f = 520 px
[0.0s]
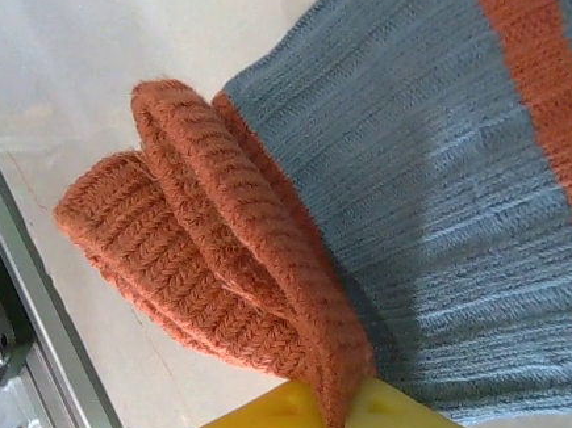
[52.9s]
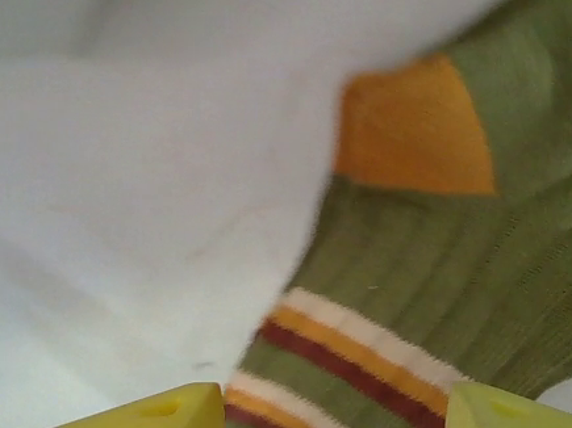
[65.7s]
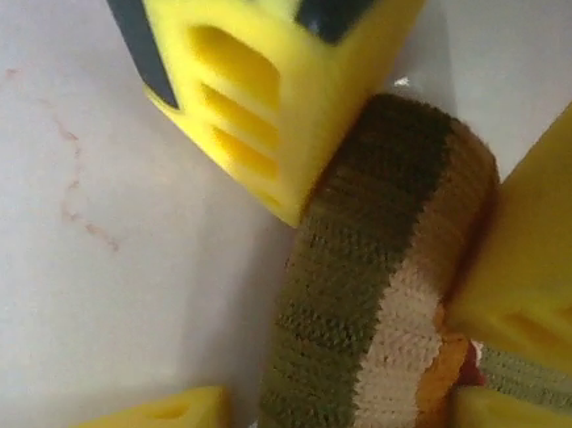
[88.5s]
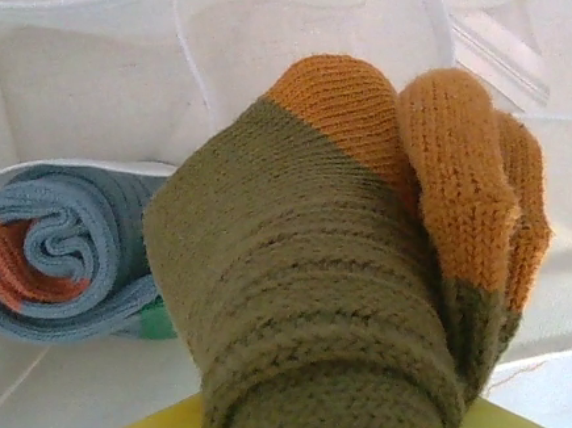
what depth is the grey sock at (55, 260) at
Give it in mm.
~152 mm
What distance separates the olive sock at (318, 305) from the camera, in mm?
~63 mm
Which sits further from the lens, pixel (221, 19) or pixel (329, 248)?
pixel (221, 19)
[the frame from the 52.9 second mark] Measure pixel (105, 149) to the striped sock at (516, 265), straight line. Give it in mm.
~153 mm
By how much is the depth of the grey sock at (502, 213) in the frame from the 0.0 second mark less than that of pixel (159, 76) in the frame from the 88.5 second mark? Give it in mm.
146 mm
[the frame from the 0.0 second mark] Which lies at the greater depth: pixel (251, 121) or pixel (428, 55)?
pixel (251, 121)
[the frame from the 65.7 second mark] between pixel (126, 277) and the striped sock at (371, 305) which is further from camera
pixel (126, 277)
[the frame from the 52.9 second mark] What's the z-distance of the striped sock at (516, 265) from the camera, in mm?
~145 mm
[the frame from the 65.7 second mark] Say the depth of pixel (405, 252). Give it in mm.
~73 mm
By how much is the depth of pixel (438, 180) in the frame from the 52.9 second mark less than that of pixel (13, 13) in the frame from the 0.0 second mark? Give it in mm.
86 mm
